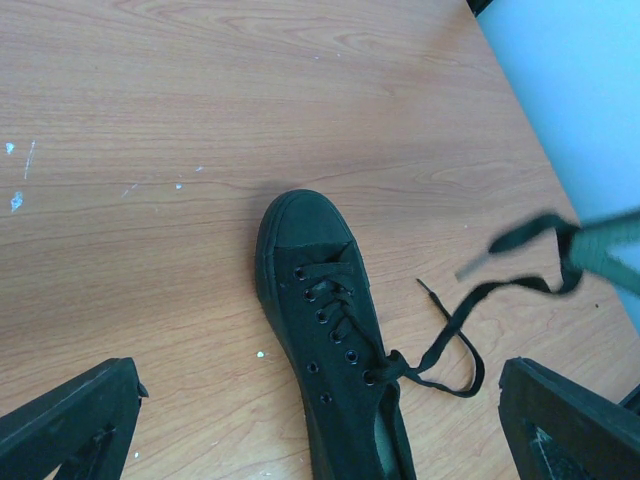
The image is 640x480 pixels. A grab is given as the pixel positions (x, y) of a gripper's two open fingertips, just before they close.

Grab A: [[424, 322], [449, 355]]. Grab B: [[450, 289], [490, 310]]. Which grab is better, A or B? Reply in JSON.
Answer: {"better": "B", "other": "slips"}

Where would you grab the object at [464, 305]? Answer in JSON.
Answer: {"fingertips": [[451, 292], [473, 323]]}

